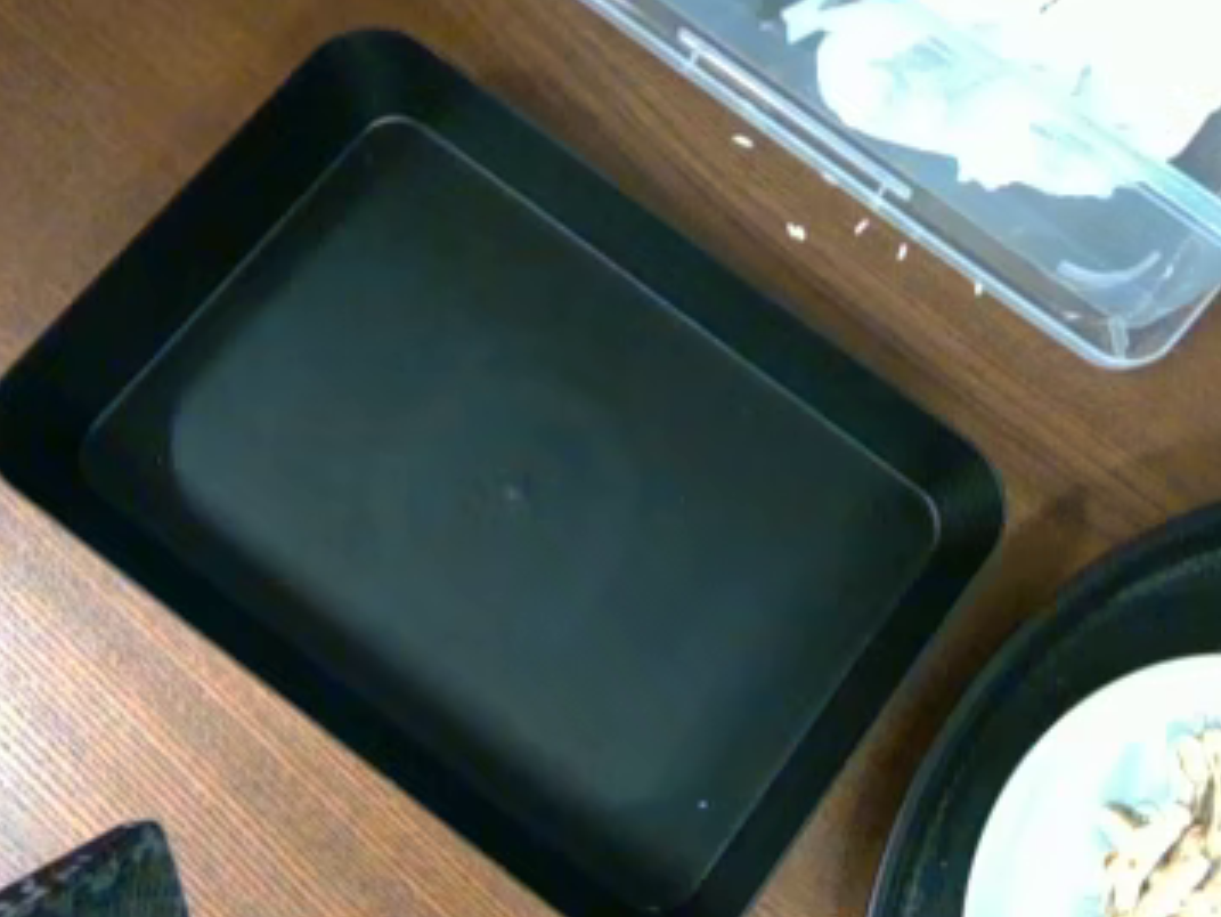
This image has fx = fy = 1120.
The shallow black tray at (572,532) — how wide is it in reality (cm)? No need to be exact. Close to 20 centimeters.
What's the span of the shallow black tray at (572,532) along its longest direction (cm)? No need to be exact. I make the shallow black tray at (572,532) about 28 centimeters.
